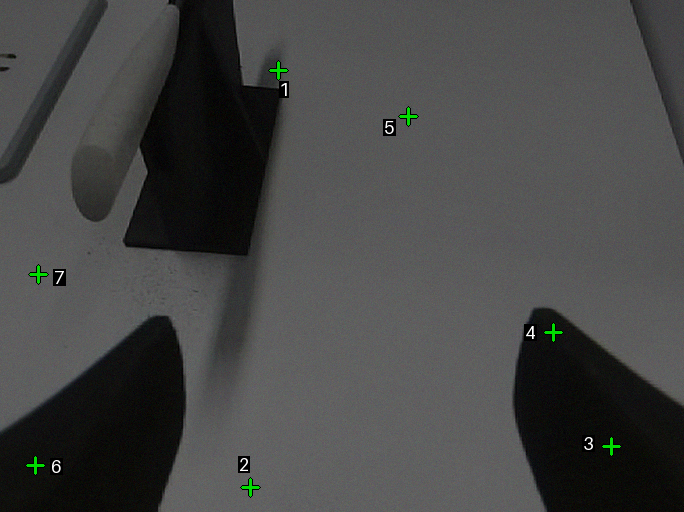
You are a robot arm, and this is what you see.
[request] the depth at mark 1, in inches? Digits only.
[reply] 20.3
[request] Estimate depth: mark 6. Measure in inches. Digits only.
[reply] 3.0
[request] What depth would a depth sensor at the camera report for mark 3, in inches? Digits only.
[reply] 3.3
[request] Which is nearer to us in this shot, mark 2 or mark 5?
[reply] mark 2
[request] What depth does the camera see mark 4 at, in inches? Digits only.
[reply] 4.2
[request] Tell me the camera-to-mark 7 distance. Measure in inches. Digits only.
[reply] 15.7
